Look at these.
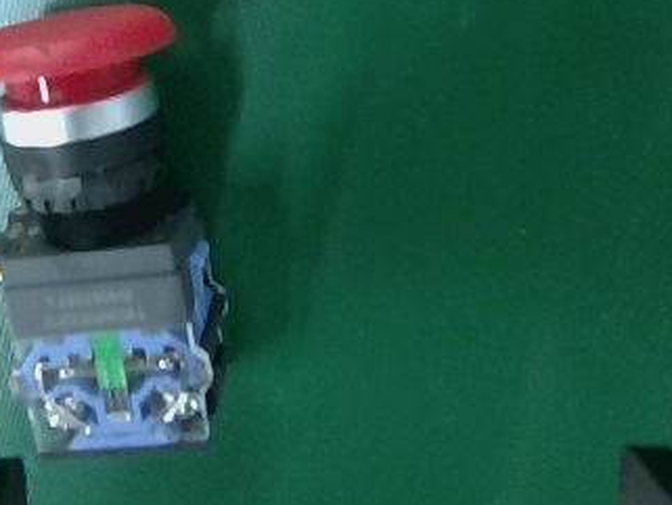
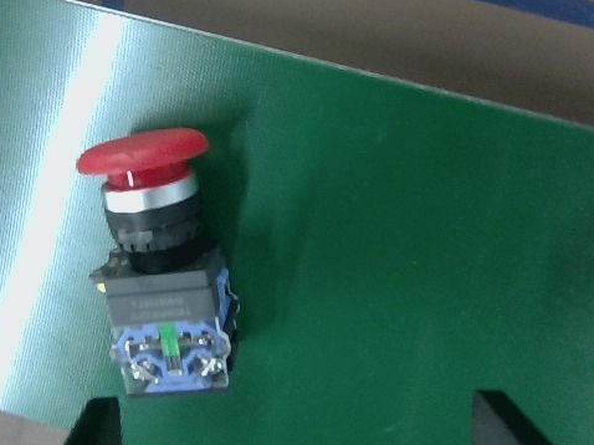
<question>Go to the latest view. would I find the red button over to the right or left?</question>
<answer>left</answer>
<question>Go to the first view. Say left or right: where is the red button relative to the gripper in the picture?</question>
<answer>left</answer>
